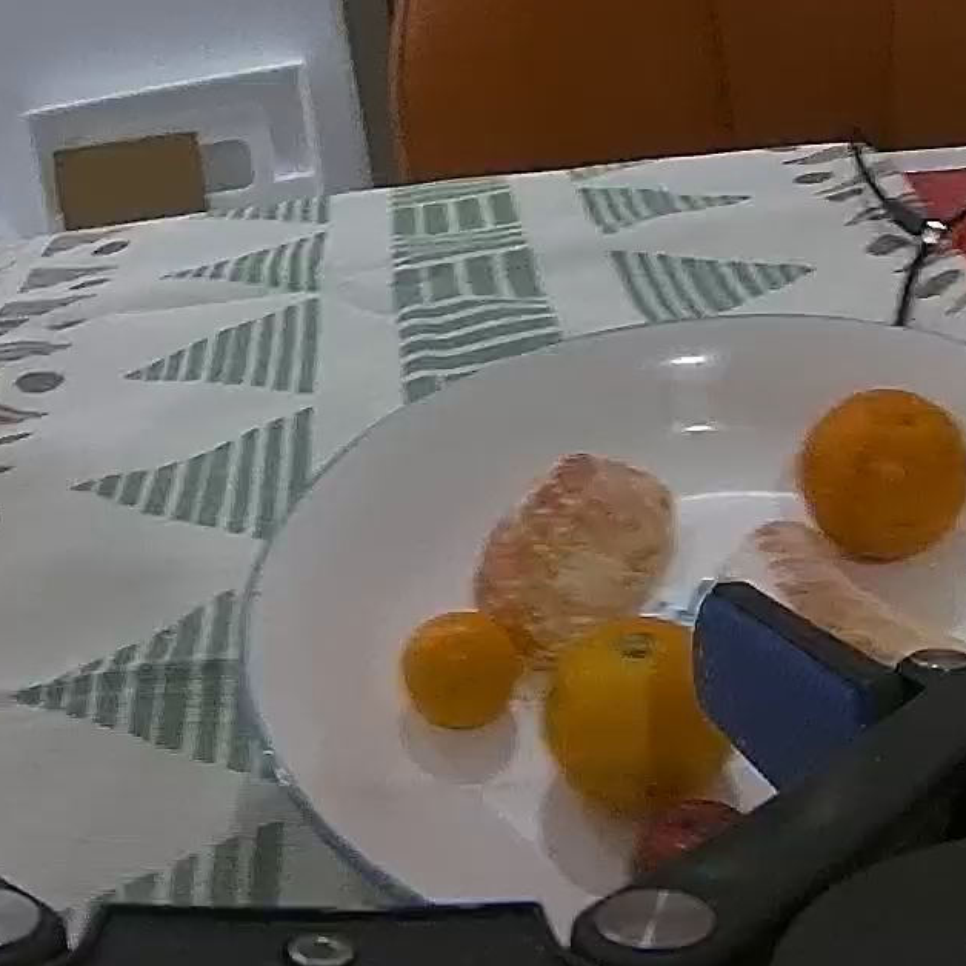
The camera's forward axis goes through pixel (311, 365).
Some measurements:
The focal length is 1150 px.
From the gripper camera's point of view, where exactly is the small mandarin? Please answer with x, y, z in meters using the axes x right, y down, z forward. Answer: (0.028, 0.073, 0.228)
